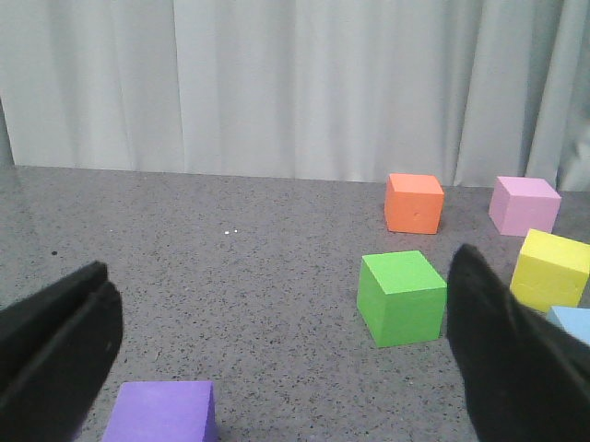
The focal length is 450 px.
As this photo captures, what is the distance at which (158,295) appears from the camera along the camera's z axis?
47.4 centimetres

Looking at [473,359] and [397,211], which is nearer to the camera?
[473,359]

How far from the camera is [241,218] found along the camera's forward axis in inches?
24.57

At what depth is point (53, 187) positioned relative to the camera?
2.285ft

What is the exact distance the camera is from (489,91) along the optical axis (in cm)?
66.1

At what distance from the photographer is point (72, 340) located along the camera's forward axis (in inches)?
3.00

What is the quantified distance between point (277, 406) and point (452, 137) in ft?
1.68

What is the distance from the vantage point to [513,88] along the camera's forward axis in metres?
0.66

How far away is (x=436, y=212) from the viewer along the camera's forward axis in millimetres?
581

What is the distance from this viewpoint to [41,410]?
0.226 feet

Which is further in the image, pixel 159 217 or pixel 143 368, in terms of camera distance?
pixel 159 217

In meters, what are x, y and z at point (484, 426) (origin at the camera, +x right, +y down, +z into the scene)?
(0.035, 0.042, 0.085)

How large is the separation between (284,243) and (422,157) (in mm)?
297

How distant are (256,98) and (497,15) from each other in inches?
13.98

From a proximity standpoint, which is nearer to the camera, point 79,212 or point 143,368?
point 143,368

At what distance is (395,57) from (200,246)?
0.39m

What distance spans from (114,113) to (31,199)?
178 millimetres

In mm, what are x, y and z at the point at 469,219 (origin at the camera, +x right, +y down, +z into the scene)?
(245, 27, 639)

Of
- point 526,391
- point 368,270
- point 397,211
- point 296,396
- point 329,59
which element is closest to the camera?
point 526,391

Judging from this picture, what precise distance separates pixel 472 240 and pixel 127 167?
552 millimetres

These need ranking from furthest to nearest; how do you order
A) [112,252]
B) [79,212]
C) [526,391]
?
[79,212]
[112,252]
[526,391]

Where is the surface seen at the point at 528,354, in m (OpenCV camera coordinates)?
(0.037, 0.025, 0.073)

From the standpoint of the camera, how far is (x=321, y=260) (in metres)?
0.54
